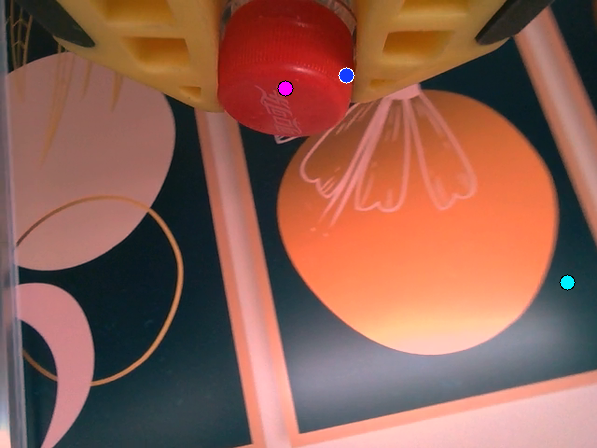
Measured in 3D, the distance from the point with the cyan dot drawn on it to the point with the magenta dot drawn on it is 369 millimetres.
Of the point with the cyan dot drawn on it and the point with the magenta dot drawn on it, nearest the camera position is the point with the magenta dot drawn on it.
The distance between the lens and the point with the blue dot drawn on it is 75 millimetres.
